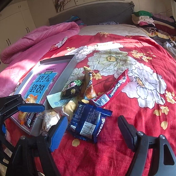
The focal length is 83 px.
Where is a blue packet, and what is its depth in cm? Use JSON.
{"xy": [88, 119], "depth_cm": 14.1}
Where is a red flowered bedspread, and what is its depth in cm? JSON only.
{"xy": [141, 121], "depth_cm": 12.9}
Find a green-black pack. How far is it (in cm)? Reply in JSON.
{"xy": [72, 89], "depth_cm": 17.7}
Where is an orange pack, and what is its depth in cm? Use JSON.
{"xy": [30, 100], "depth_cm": 19.0}
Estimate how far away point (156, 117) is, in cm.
12.4
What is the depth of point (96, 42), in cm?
42.3
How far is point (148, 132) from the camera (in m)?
0.11
